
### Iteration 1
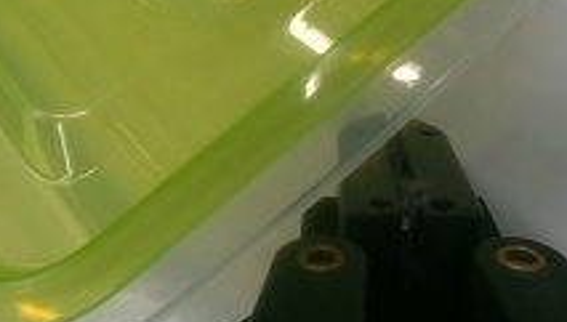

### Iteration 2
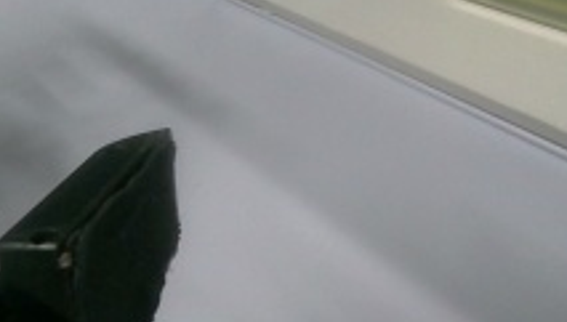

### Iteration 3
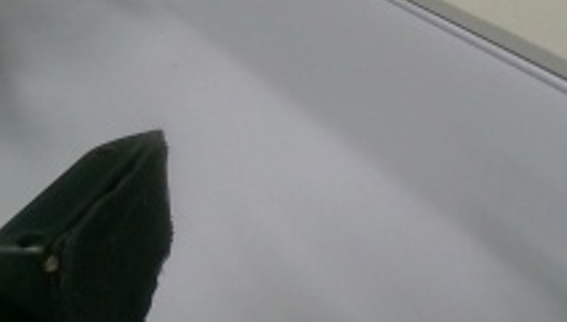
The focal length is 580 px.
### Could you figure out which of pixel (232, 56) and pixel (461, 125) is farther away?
Pixel (232, 56).

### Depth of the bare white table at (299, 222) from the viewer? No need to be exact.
21 cm.

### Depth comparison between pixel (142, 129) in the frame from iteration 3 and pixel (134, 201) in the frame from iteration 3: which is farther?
Pixel (142, 129) in the frame from iteration 3.

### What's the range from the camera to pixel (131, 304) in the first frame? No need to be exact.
10 cm.

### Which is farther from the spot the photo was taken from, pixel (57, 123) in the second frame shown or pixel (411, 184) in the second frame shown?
Pixel (57, 123) in the second frame shown.

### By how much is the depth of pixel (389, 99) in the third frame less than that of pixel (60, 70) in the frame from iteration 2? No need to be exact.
14 cm.

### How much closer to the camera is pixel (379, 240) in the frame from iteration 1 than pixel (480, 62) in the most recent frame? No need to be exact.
18 cm.

